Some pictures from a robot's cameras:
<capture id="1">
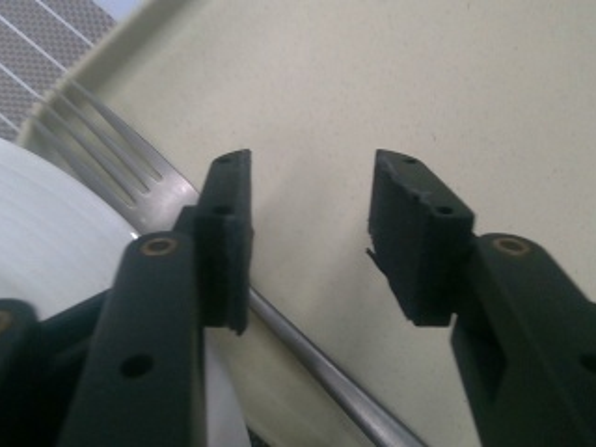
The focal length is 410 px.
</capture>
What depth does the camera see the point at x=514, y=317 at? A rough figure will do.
6cm
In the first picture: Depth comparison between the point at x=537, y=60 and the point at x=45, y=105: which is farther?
the point at x=537, y=60
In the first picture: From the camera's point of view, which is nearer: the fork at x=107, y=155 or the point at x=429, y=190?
the point at x=429, y=190
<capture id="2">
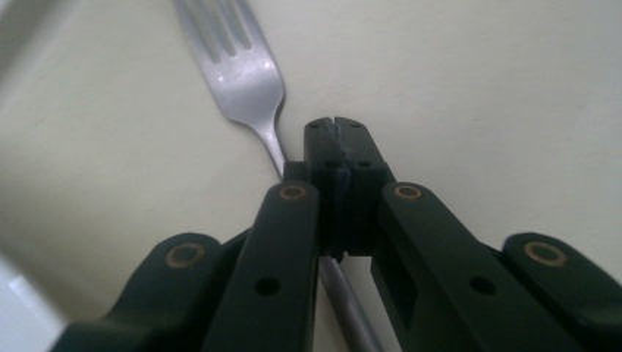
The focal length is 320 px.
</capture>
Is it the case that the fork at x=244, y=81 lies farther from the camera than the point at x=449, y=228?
yes
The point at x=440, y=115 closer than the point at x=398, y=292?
no
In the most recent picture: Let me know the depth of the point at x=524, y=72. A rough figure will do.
11cm
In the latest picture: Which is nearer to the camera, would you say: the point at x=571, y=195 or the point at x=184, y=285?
the point at x=184, y=285
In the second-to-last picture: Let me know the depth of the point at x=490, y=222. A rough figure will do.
14cm
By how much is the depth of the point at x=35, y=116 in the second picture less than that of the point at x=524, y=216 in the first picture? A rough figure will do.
4cm
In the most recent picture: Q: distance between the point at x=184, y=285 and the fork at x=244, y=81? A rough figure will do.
7cm
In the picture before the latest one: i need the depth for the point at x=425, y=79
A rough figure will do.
15cm
